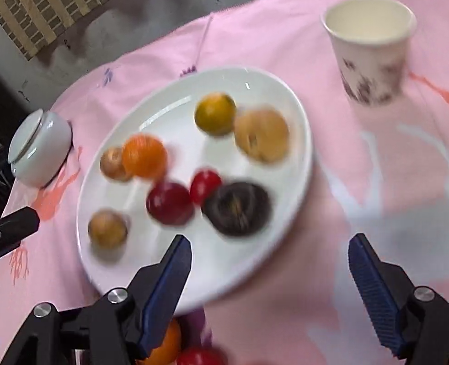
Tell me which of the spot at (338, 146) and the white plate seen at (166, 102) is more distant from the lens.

white plate seen at (166, 102)

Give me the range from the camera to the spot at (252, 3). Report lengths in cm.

39

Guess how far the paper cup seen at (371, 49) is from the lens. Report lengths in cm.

15

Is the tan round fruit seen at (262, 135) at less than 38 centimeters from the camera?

Yes

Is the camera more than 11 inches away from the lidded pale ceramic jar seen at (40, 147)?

Yes

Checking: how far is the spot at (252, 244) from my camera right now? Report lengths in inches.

8

